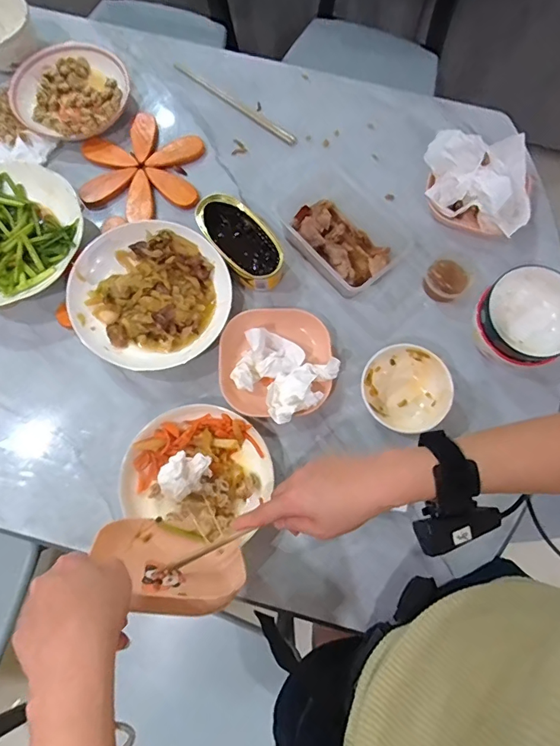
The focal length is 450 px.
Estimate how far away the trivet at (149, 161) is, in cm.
66.4
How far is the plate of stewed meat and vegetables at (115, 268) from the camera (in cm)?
59.9
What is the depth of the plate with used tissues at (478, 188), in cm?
64.6
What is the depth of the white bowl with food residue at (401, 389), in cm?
57.2
